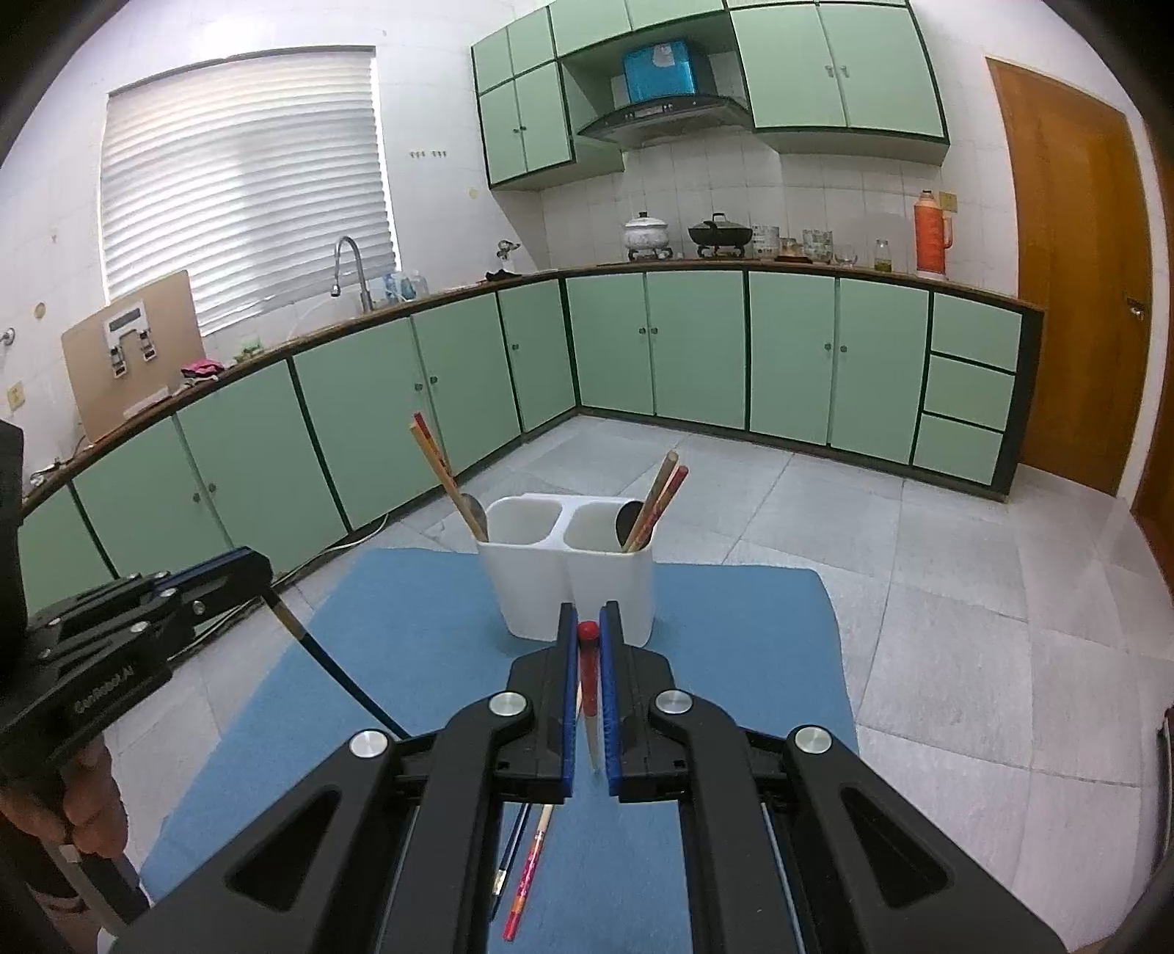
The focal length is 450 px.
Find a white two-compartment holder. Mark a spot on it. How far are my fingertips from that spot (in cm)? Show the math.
Where the fingertips would meet: pixel (591, 624), depth ≈ 12.9 cm
White two-compartment holder: pixel (552, 551), depth ≈ 34.7 cm
Forward = object depth - fingertip depth = 34.7 - 12.9 = 21.8 cm
Right of the fingertips ≈ -2.9 cm
Down from the fingertips ≈ 0.3 cm
Straight-line distance = √(forward² + right² + down²) = √(21.8² + (-2.9)² + 0.3²) = 22.0 cm
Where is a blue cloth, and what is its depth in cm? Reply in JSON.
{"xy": [413, 624], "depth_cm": 45.9}
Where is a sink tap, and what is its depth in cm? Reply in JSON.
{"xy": [365, 296], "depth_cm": 166.4}
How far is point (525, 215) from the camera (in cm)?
238.4
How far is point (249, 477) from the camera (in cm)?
115.5
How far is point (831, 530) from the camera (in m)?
1.293
